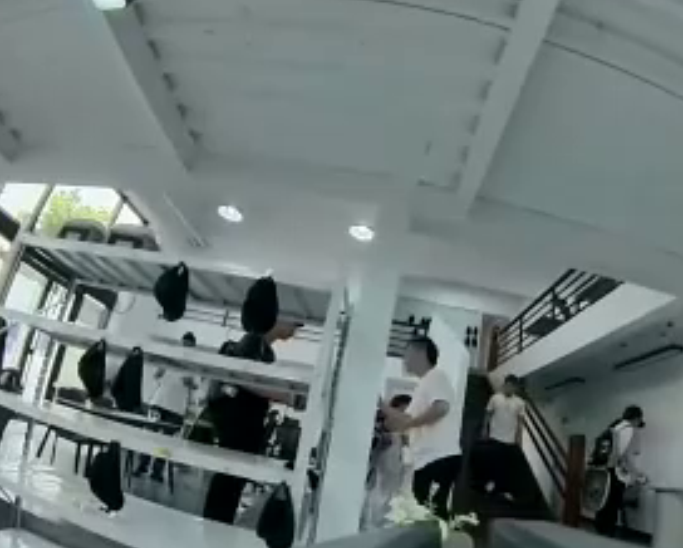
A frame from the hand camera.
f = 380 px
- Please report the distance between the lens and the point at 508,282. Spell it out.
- five hundred eighty-one centimetres
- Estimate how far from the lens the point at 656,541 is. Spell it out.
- two hundred thirty-four centimetres
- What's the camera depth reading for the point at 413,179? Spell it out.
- two hundred fifty-five centimetres
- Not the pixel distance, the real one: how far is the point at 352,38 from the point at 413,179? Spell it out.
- one hundred three centimetres
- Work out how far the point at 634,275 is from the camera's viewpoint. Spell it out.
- two hundred twenty-one centimetres
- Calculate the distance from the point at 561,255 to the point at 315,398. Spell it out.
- one hundred eighty-nine centimetres
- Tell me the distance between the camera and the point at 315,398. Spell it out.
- one hundred fifty-five centimetres
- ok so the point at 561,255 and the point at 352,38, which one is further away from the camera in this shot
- the point at 561,255
